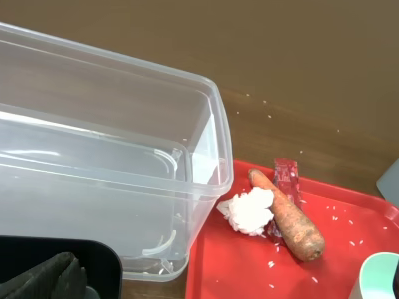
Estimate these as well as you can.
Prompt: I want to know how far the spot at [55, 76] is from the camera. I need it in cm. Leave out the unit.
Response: 35.1

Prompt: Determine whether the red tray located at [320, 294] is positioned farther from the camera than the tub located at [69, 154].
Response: No

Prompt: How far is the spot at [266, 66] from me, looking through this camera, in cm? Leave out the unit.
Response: 56.1

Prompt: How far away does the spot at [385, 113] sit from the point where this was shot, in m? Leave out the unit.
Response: 0.599

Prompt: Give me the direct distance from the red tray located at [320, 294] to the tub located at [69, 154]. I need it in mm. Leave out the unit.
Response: 291

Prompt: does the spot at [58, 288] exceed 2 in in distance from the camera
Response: Yes

